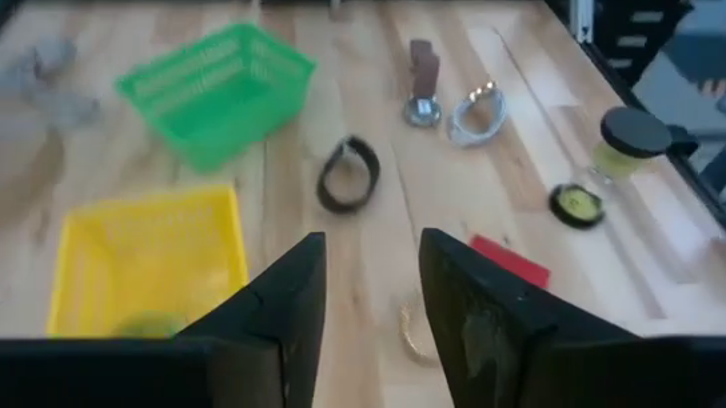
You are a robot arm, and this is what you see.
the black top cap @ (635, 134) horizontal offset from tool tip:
right by 7.9in
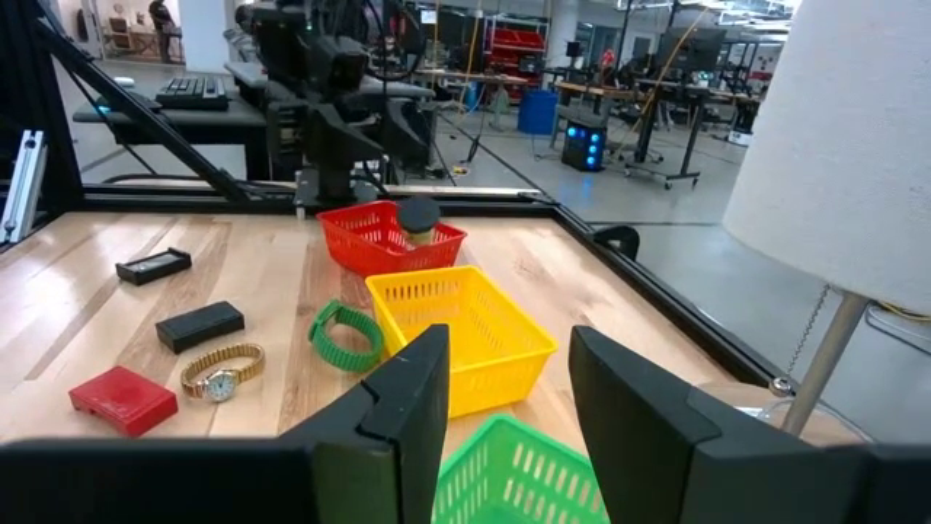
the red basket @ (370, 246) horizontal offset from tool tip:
left by 4.4in
